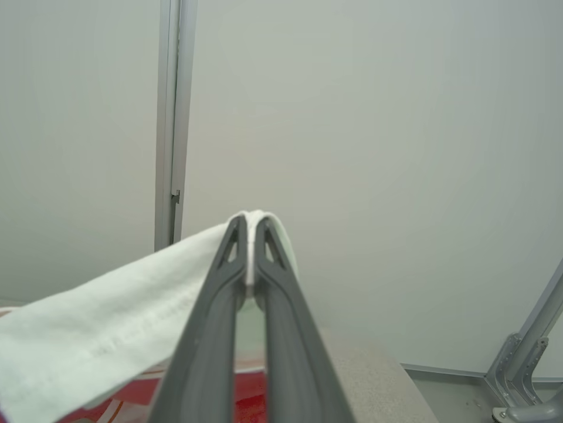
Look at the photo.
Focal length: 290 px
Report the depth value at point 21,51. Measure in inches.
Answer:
20.6 in.
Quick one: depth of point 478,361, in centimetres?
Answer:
93.0 cm.
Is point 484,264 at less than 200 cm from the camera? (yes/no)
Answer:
Yes.
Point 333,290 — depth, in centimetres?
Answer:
79.4 cm.
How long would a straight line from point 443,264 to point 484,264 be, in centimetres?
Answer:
11.4 cm.
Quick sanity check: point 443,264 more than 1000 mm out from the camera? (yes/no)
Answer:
No.
